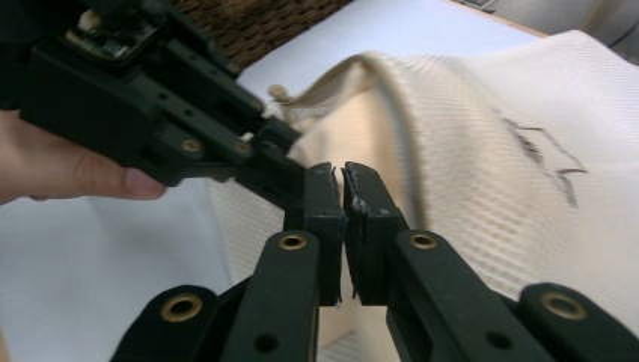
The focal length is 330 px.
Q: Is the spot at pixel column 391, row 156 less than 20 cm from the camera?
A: yes
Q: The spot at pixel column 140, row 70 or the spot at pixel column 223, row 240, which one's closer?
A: For the spot at pixel column 223, row 240 versus the spot at pixel column 140, row 70, closer to the camera is the spot at pixel column 140, row 70.
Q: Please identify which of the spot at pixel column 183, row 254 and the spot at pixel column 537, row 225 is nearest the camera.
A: In this photo, of the spot at pixel column 183, row 254 and the spot at pixel column 537, row 225, the one closer to the camera is the spot at pixel column 537, row 225.
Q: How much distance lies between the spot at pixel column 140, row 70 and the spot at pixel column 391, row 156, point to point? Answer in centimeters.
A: In the real scene, the spot at pixel column 140, row 70 and the spot at pixel column 391, row 156 are separated by 11 cm, point to point.
